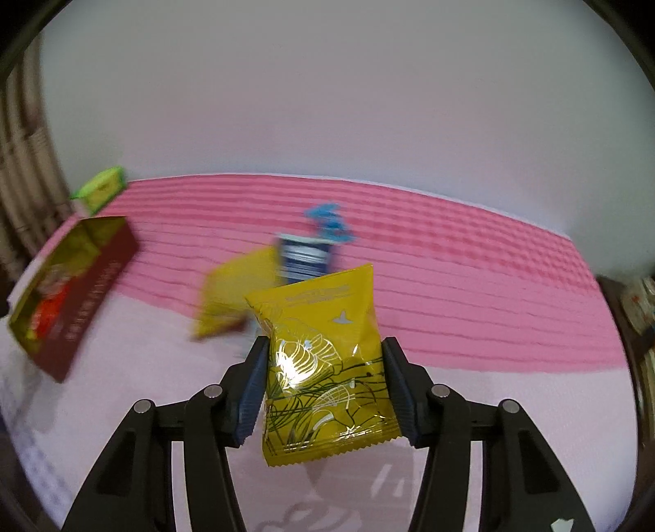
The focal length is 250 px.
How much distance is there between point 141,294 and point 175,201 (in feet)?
0.698

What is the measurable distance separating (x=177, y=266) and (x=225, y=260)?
6.4cm

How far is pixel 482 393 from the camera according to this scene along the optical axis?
16.8 centimetres

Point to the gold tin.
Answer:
(69, 286)

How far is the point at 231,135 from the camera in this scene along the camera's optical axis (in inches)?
14.96

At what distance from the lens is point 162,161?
430 mm

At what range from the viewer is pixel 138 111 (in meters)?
0.340

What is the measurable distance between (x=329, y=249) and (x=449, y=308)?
0.133 meters

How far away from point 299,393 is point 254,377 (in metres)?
0.020

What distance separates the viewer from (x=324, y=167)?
40.1 centimetres

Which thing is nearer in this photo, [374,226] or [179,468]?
[179,468]

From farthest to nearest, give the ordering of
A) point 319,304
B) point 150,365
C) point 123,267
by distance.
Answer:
point 123,267 > point 150,365 > point 319,304

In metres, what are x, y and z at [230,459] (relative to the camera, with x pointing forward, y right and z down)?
(0.136, -0.069, 0.131)

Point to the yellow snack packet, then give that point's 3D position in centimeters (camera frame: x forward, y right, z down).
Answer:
(325,364), at (10.1, 0.0, 3.6)

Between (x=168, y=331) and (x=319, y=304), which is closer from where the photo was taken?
(x=319, y=304)

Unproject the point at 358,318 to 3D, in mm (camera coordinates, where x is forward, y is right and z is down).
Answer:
(114, 15, 19)

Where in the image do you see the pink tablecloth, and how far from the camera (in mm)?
[470, 286], 249 mm

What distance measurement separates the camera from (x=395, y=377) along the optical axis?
9.0 cm

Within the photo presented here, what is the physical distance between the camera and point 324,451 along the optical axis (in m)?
0.085

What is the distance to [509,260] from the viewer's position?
28.1cm
